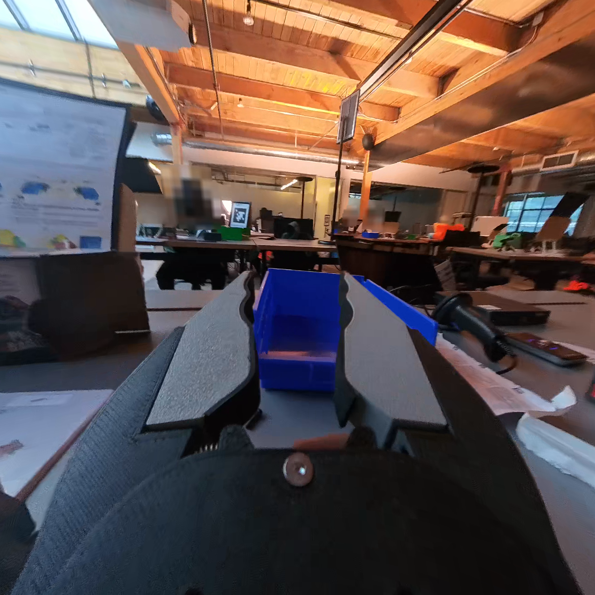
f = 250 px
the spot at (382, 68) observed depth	3.4 m.
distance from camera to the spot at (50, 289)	0.3 m.
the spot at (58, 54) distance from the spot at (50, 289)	7.6 m.
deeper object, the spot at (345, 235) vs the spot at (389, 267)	The spot at (345, 235).
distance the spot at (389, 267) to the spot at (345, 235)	3.1 m.
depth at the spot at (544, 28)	2.9 m.
